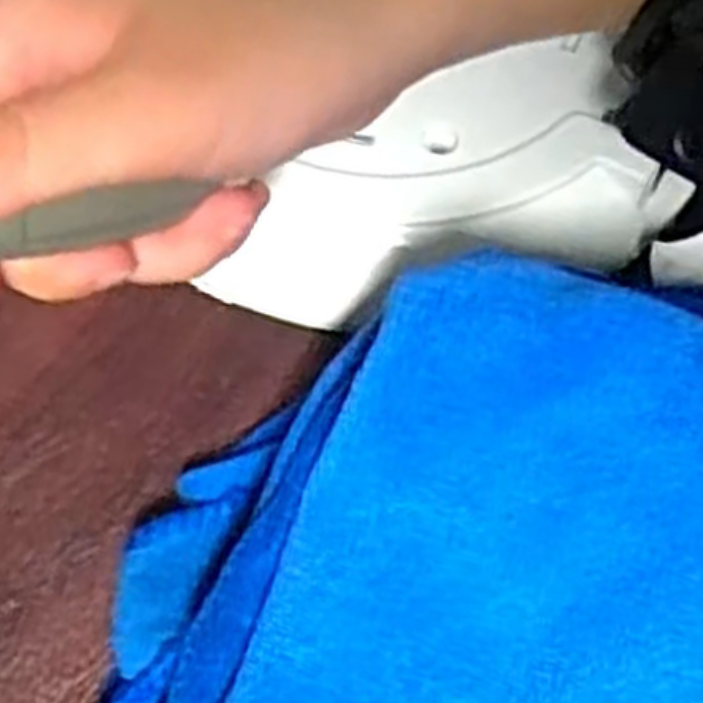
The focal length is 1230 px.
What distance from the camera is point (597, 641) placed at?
0.836 feet

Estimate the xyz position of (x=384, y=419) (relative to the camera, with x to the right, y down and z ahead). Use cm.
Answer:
(0.7, 1.4, 27.0)

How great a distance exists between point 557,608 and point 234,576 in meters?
0.069

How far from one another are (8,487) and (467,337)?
140 millimetres

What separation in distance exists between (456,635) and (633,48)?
5.63 inches

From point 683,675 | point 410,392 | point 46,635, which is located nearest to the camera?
point 683,675

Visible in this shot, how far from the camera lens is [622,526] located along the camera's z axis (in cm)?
25.8

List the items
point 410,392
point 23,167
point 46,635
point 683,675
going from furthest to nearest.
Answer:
1. point 46,635
2. point 410,392
3. point 683,675
4. point 23,167

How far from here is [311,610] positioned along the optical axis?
0.866 feet

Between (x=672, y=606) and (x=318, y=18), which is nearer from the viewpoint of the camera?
(x=318, y=18)

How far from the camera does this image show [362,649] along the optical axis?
26.3cm

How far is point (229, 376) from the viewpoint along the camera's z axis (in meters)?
0.340

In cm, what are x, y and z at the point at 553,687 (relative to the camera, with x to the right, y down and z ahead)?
(3.8, 6.5, 25.8)

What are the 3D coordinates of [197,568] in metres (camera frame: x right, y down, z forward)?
(-0.037, 0.052, 0.302)

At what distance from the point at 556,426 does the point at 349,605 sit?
5.6cm

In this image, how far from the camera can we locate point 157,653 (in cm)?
29.6

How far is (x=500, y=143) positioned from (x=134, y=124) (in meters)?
0.147

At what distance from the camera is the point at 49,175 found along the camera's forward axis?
21.6 centimetres

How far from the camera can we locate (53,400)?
0.340 meters

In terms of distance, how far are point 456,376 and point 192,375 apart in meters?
0.098

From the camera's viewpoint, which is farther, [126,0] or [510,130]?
[510,130]

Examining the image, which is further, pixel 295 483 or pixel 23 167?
pixel 295 483

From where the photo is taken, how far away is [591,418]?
0.263m
